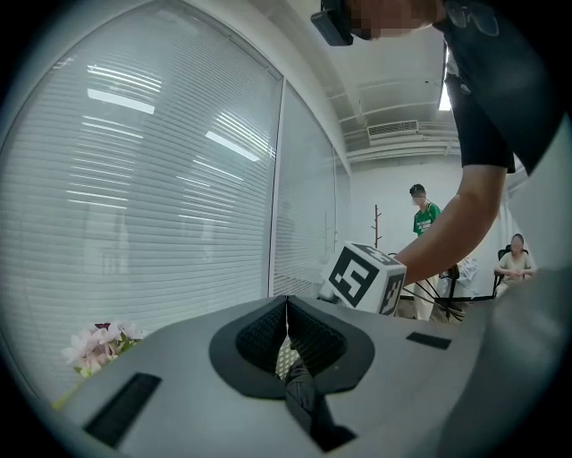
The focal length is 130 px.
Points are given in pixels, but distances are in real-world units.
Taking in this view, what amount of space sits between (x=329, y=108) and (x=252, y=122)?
193.7cm

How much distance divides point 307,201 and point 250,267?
0.642 meters

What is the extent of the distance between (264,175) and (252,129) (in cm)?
25.3

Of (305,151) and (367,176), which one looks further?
(367,176)

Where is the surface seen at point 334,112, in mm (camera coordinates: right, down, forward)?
(869, -2134, 1925)

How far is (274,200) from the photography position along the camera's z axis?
68.3 cm

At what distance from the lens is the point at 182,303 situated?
13.96 inches

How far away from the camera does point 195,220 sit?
16.05 inches

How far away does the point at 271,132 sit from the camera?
68.2 cm

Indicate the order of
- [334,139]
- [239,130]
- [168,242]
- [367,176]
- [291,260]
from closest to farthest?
[168,242] → [239,130] → [291,260] → [334,139] → [367,176]

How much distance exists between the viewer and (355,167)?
2588 mm

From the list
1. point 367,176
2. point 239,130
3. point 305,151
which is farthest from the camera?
point 367,176

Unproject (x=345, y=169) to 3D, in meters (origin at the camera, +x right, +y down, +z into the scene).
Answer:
(1.042, -1.067, 2.182)

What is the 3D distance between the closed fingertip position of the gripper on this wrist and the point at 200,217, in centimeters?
44.8

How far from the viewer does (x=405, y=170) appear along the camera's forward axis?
6.708ft

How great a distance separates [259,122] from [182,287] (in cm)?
84.1

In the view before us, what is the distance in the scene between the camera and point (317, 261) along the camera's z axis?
112.9cm

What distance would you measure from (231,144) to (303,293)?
1.013 m

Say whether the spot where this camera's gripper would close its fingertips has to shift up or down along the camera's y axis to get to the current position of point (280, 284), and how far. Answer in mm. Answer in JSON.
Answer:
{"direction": "down", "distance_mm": 254}

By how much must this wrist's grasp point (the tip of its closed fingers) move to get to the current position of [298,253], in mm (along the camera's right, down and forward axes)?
(72, 109, 776)

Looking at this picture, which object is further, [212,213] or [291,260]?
[291,260]

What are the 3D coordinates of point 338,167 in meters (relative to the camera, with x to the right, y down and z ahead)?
(0.738, -0.887, 1.774)

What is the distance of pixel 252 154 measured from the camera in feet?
1.934

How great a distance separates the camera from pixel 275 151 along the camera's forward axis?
71.3cm

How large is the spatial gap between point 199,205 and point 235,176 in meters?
0.197

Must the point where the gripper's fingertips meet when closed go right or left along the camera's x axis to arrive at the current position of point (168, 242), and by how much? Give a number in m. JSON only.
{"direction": "left", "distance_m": 0.373}

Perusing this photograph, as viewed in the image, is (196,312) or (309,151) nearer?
(196,312)
